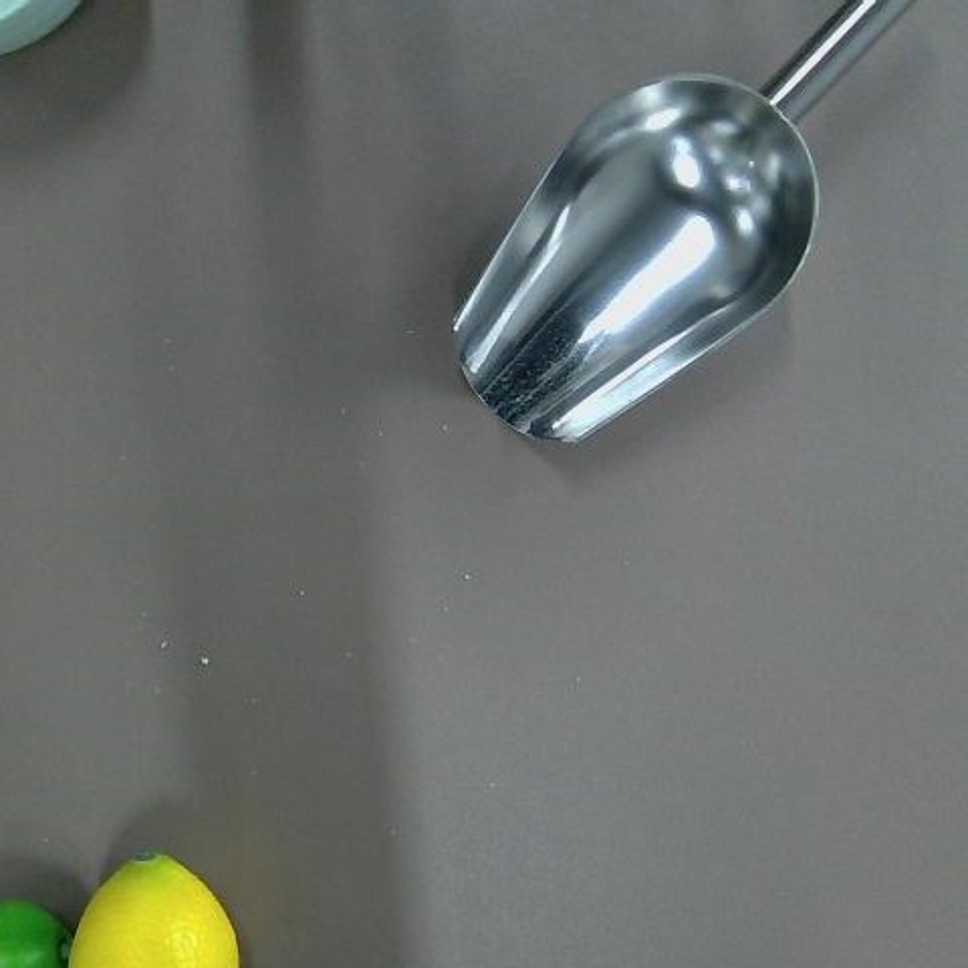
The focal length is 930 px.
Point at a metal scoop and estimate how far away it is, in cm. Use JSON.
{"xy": [666, 222], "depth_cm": 35.8}
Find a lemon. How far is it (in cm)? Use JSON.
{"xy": [152, 916], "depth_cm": 35.6}
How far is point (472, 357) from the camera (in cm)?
37.8
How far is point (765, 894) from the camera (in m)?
0.375
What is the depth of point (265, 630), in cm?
39.9
